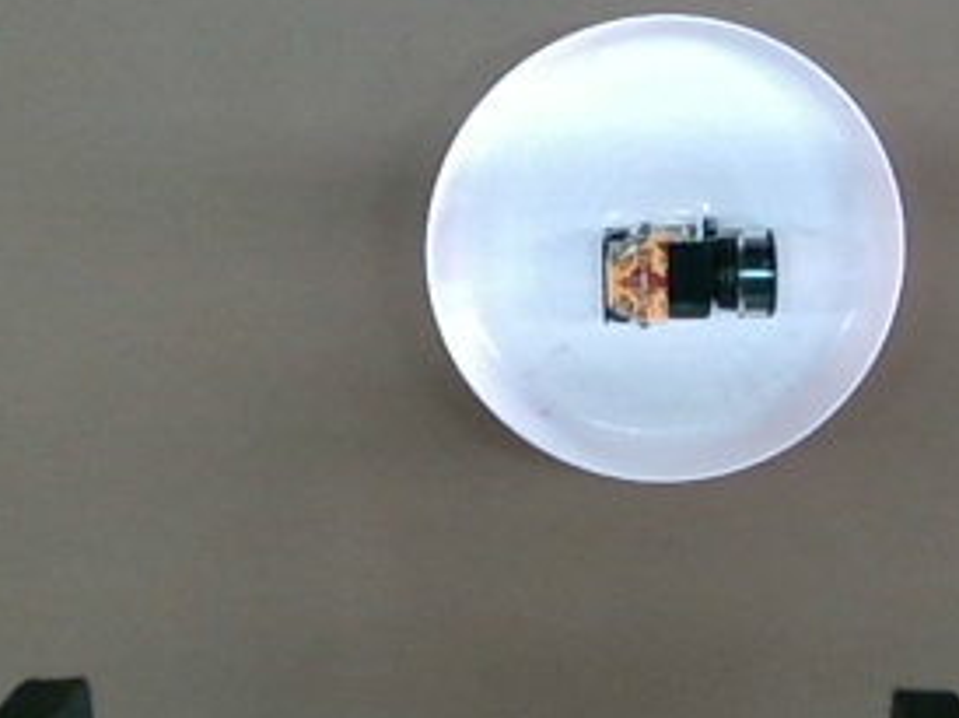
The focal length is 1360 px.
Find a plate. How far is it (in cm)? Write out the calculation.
Position in the image: (680, 120)
Endpoints: (498, 415), (832, 80)
Size in the image = √((832 - 498)² + (415 - 80)²) = 473 px
Actual size ≈ 18.5 cm
Depth = focal length · actual size / size in the image = 1360 · 18.5 / 473 = 53.2 cm
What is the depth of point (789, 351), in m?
0.55
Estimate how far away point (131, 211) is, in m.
0.54
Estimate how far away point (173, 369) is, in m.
0.55
